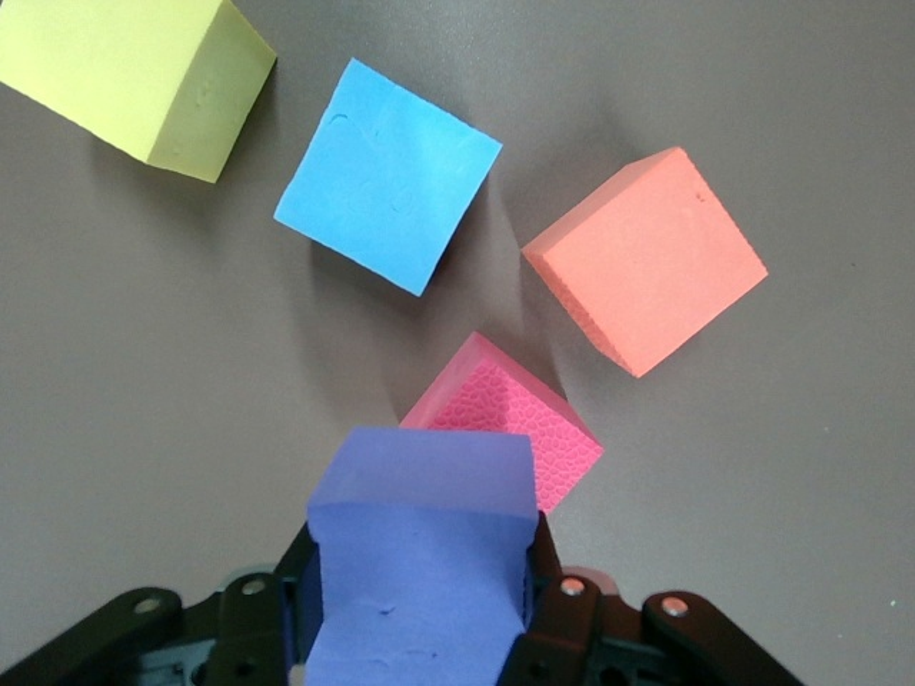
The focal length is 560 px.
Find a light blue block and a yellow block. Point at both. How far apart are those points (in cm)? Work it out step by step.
Light blue block: at (389, 177), depth ~ 19.3 cm
Yellow block: at (163, 77), depth ~ 18.4 cm
Difference in the image plane ~ 8.1 cm
Depth difference = 19.3 - 18.4 = 0.9 cm
Total distance = sqrt(difference in the image plane**2 + depth difference**2) = sqrt(8.1**2 + 0.9**2) = 8.1 cm
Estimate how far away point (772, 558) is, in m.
0.291
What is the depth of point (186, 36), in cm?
18.2
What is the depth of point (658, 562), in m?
0.289
